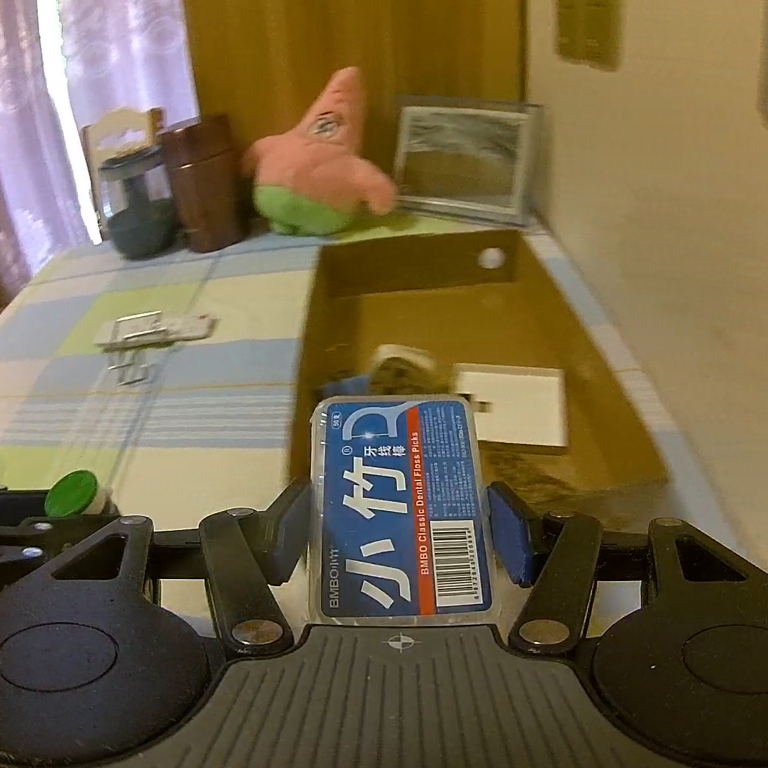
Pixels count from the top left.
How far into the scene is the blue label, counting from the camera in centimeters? 12.0 centimeters.
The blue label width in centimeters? 4.2 centimeters.
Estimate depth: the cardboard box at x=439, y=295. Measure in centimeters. 51.4 centimeters.
